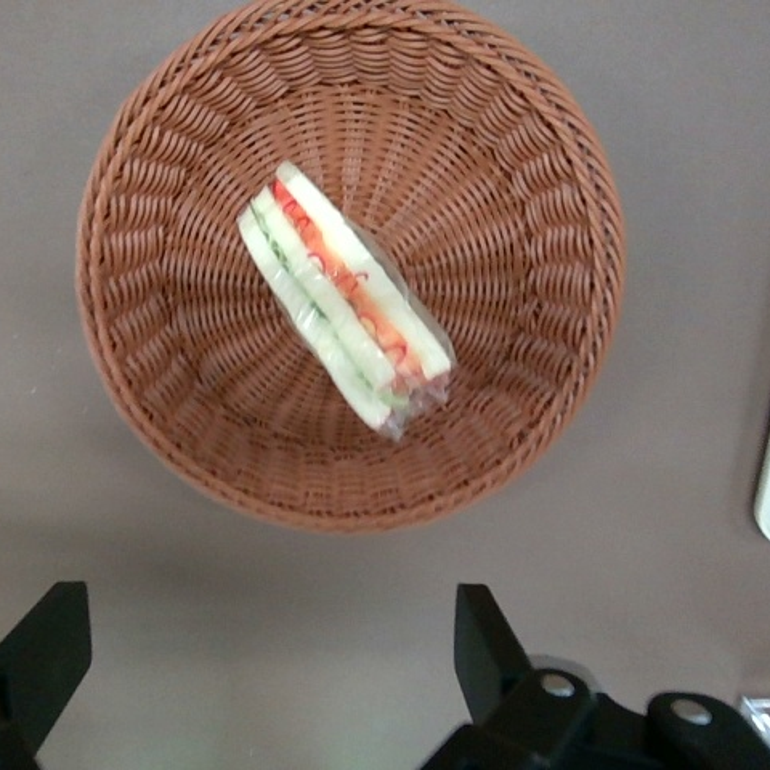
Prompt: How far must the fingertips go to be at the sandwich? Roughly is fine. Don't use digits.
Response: Sixteen centimetres

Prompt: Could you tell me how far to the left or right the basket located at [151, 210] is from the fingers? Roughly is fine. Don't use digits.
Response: Eight centimetres to the left

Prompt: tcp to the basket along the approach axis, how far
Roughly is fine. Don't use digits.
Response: Twenty-one centimetres

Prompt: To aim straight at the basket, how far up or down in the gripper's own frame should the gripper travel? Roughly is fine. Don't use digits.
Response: Twelve centimetres up

